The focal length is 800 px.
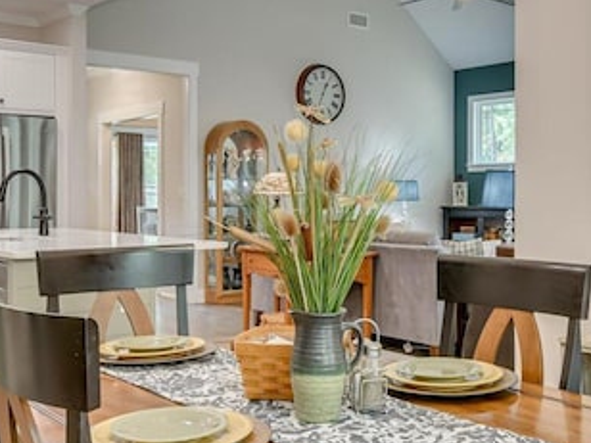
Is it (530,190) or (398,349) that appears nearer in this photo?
(530,190)

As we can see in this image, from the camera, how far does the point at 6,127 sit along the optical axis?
6.33 metres

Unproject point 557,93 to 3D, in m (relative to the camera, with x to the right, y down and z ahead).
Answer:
(0.98, -0.48, 2.88)

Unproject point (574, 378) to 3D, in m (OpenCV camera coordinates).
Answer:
(0.67, 0.38, 1.87)

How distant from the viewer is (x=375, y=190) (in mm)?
1395

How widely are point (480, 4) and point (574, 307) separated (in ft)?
25.8

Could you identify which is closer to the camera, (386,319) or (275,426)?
(275,426)

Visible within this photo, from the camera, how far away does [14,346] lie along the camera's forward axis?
112cm

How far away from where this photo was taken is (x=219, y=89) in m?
8.20

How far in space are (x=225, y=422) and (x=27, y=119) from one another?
5514 mm

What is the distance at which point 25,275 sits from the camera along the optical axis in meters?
3.81

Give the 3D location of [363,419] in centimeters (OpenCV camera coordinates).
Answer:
(13, 36, 148)

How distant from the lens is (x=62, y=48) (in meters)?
6.64

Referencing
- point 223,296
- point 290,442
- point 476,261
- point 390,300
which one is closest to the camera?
point 290,442

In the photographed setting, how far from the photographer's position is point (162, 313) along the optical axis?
7.53m

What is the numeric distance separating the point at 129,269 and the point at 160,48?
5.78 m

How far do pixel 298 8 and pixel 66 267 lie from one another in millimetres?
6926

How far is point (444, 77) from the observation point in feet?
33.7

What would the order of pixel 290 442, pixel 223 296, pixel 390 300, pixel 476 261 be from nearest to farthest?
pixel 290 442, pixel 476 261, pixel 390 300, pixel 223 296

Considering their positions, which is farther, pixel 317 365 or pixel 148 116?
pixel 148 116

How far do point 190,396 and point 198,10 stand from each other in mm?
6818

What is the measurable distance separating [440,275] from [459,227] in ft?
26.9

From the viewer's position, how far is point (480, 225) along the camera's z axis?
974cm
